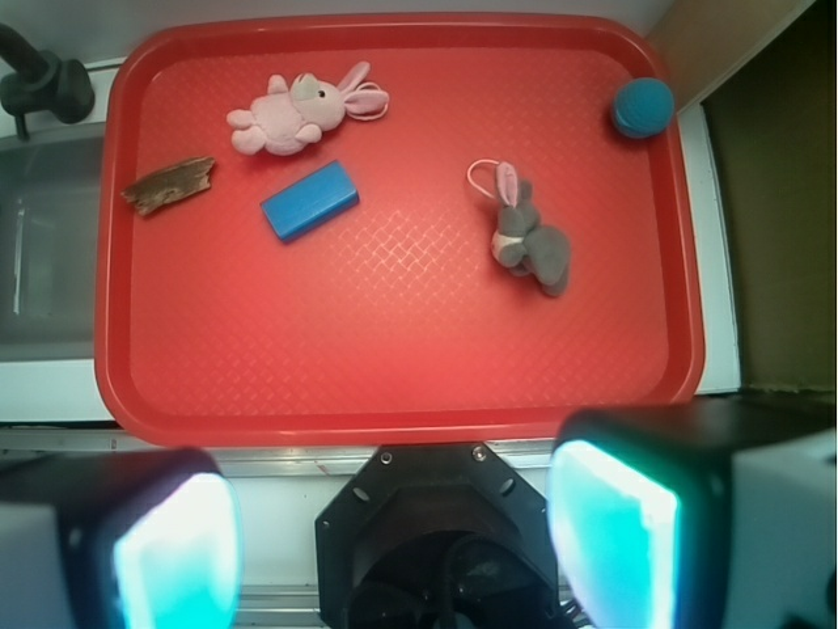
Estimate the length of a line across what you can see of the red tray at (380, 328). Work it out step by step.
True span ≈ 43.3 cm
Edge pixels: (101, 235), (690, 223)
Span in pixels = √((690 − 101)² + (235 − 223)²) = 589 px
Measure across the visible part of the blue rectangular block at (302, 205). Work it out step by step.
True span ≈ 6.5 cm
Edge pixels: (271, 224), (349, 179)
Span in pixels = √((349 − 271)² + (224 − 179)²) = 90 px
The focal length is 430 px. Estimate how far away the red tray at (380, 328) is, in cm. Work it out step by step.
Distance = focal length × true span ÷ span in pixels = 430 × 43.3 ÷ 589 = 31.6 cm
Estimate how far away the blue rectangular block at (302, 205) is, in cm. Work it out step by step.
Distance = focal length × true span ÷ span in pixels = 430 × 6.5 ÷ 90 = 31.1 cm
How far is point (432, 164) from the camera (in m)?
0.324
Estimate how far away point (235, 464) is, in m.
0.308
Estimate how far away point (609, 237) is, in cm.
32.2
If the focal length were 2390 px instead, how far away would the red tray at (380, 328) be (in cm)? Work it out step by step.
Distance = focal length × true span ÷ span in pixels = 2390 × 43.3 ÷ 589 = 175.7 cm
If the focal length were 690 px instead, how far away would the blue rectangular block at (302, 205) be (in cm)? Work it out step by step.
Distance = focal length × true span ÷ span in pixels = 690 × 6.5 ÷ 90 = 49.8 cm
